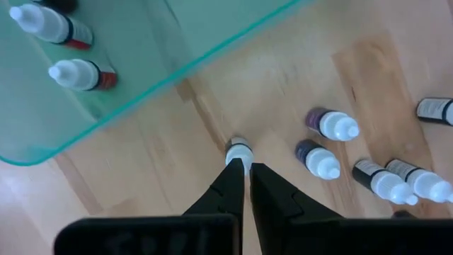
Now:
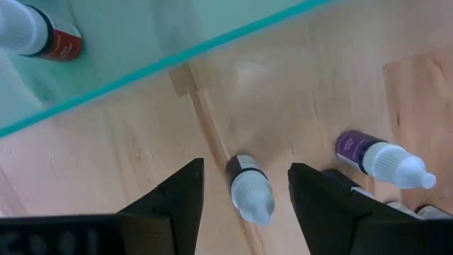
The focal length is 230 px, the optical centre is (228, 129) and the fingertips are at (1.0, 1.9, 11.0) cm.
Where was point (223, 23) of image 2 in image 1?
[206, 44]
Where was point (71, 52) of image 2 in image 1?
[110, 83]
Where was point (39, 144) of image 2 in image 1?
[96, 147]
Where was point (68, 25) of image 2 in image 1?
[107, 67]
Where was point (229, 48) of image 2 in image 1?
[213, 61]
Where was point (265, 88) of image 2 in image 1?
[245, 86]
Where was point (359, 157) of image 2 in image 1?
[317, 126]
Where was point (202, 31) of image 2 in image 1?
[192, 53]
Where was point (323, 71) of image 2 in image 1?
[286, 66]
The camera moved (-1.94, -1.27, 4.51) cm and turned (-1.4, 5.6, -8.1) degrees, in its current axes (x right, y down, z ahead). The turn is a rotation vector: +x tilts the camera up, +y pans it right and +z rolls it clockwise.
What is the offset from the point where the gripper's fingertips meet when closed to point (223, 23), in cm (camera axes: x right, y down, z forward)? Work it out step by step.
In image 1: (206, 44)
Lens distortion: small
Corrected for the turn = (206, 44) rotated by (1.4, -5.6, 8.1) degrees = (196, 33)
Shift in x = 196 - 223 = -27 px
Pixels from centre = 196 - 228 = -32 px
Depth = (focal length * move right - pixels from centre * move ahead) / shift = (230 * (-1.94) - (-32) * 4.51) / (-27) = (-446.2 - (-144.32)) / (-27) = -301.88 / (-27) = 11.2 cm
Right of the camera = (x - centre x) * depth / focal length = (223 - 228) * 11.2 / 230 = -0.2 cm
Down from the camera = (y - centre y) * depth / focal length = (23 - 129) * 11.2 / 230 = -5.2 cm
Offset = (right, down, depth) - fingertips = (-0.2, -5.2, 11.2) - (1.0, 1.9, 11.0) = (-1.2, -7.1, 0.2) cm
Would closing now pinch that exact spot? no
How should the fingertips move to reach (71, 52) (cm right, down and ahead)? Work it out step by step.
In image 1: (110, 83)
Lens distortion: small, but the point shifts too little to triangulate reliably
Depth ~ 9.9 cm
Right of the camera = (x - centre x) * depth / focal length = (71 - 228) * 9.9 / 230 = -6.8 cm
Down from the camera = (y - centre y) * depth / focal length = (52 - 129) * 9.9 / 230 = -3.3 cm
Offset = (right, down, depth) - fingertips = (-6.8, -3.3, 9.9) - (1.0, 1.9, 11.0) = (-7.8, -5.2, -1.1) cm
Would closing now pinch that exact spot? no
